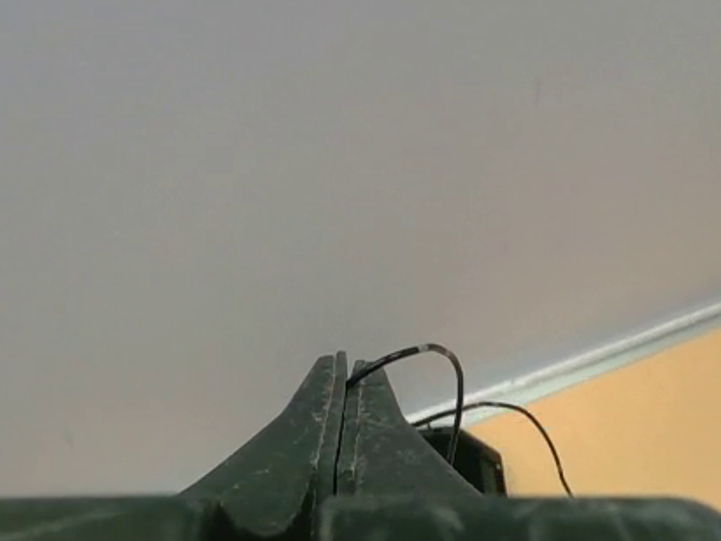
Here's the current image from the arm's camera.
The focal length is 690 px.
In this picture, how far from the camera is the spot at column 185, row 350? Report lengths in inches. About 22 in.
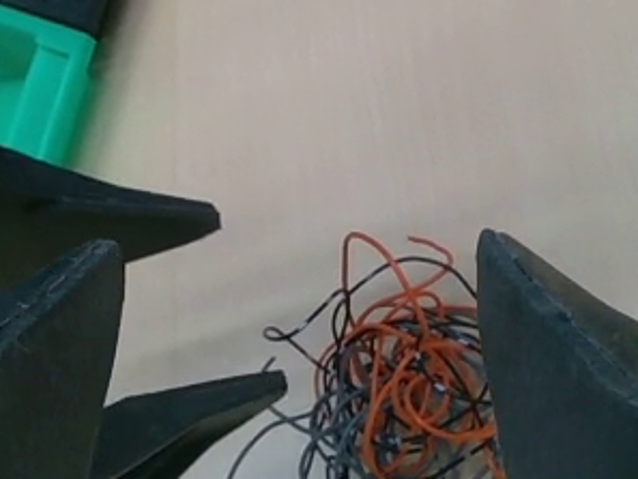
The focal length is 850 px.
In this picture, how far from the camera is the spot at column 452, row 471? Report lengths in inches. About 12 in.
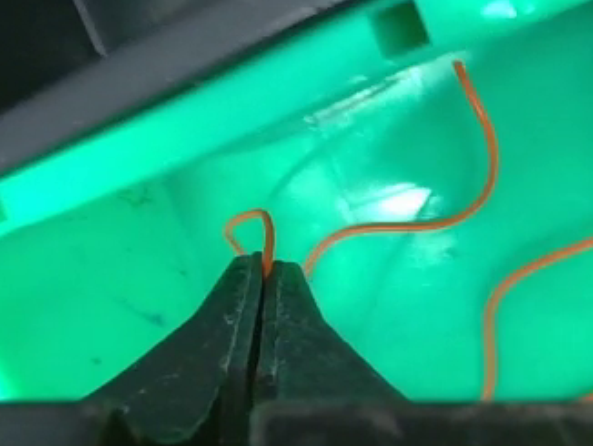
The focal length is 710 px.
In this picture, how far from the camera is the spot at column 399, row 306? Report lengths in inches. About 8 in.
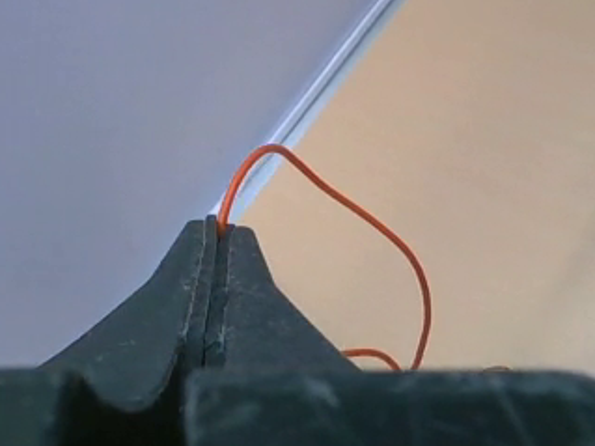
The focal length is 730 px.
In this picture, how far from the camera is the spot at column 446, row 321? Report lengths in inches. About 25 in.
